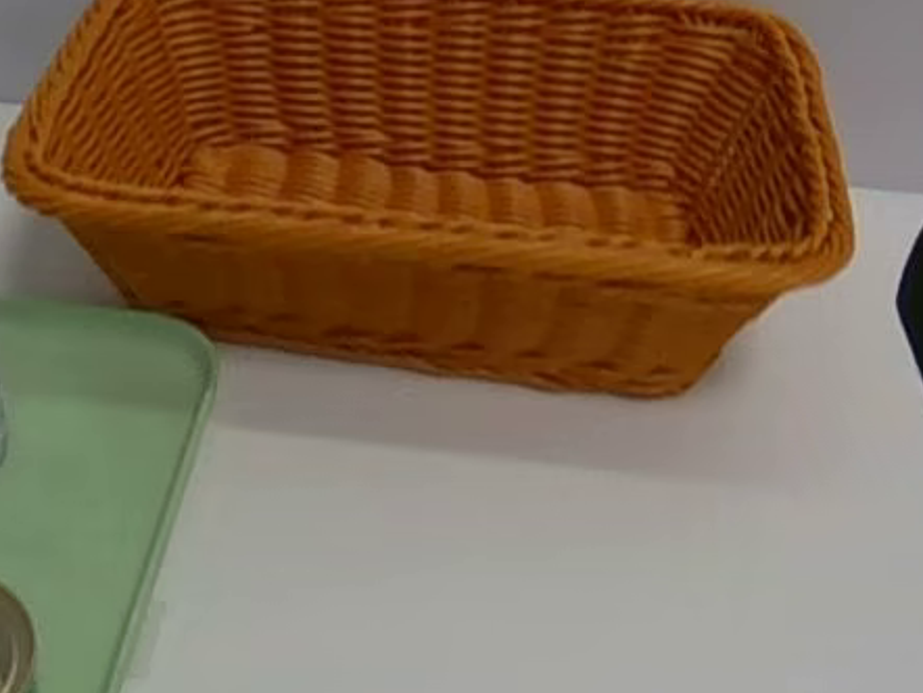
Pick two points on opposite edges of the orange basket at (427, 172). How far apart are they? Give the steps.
Real span: about 28.8 cm
Opposite edges: (7, 138), (851, 215)
Span in pixels = sqrt((851 - 7)^2 + (215 - 138)^2) = 848 px
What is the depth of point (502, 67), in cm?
58.2
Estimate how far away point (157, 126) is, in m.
0.591
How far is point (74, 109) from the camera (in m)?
0.521
